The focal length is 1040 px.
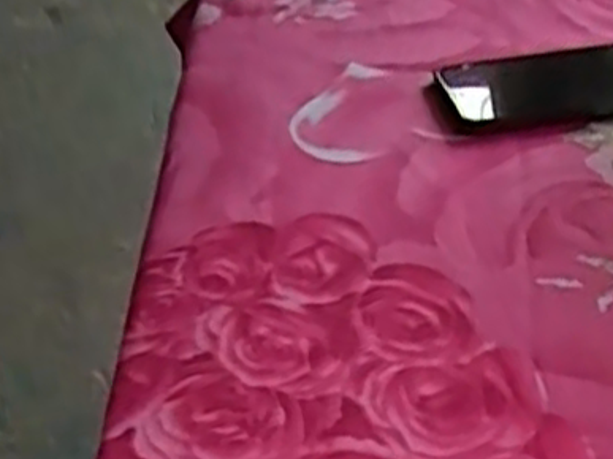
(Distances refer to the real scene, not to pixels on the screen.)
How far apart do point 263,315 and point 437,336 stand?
0.280 feet

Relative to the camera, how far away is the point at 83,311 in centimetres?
130.7

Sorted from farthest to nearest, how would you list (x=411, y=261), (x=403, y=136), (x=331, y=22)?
(x=331, y=22) → (x=403, y=136) → (x=411, y=261)

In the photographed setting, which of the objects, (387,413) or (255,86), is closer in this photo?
(387,413)

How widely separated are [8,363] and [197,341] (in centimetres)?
86.6

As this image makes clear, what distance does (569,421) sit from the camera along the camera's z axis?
1.467 feet

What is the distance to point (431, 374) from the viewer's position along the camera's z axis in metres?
0.473

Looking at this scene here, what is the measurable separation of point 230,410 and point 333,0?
0.388m

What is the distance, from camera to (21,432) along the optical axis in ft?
3.818

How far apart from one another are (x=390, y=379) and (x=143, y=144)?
0.890m

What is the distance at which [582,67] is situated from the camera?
64.8 centimetres

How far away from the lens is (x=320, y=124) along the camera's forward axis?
2.090ft

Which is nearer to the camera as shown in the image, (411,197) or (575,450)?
(575,450)

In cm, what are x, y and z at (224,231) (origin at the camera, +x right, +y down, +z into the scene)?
(-4.5, 0.1, 56.1)

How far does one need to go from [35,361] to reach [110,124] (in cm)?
32.3

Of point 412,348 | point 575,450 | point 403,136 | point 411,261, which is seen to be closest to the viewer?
point 575,450

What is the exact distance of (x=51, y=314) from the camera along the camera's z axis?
1.333m

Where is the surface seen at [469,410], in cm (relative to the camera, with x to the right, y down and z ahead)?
(7.1, 7.9, 45.3)

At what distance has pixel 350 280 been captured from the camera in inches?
20.62

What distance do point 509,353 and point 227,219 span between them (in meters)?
0.177

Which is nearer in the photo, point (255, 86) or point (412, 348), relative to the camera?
point (412, 348)

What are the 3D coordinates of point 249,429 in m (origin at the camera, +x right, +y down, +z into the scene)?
(-0.025, 0.088, 0.452)

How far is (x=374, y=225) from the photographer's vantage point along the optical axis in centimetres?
56.2
